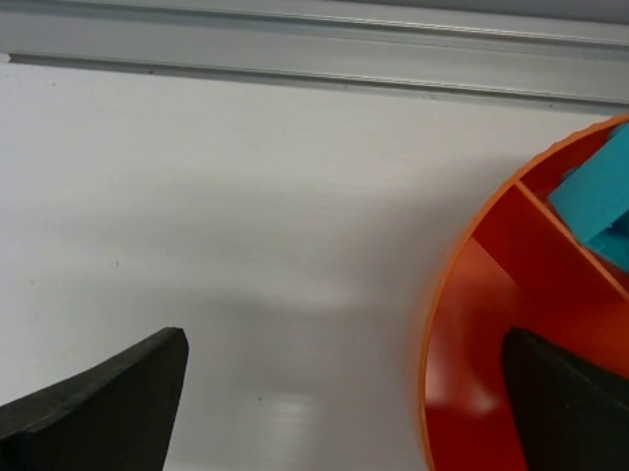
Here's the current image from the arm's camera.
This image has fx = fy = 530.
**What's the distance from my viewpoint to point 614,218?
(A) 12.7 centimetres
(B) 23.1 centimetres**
A

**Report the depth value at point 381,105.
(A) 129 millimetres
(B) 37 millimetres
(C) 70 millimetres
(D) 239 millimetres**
D

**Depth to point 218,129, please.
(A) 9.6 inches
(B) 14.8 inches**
A

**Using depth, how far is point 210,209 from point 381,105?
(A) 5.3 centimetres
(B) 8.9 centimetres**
B

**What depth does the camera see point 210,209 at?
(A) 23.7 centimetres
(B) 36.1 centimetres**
A

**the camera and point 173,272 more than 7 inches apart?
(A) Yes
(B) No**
A

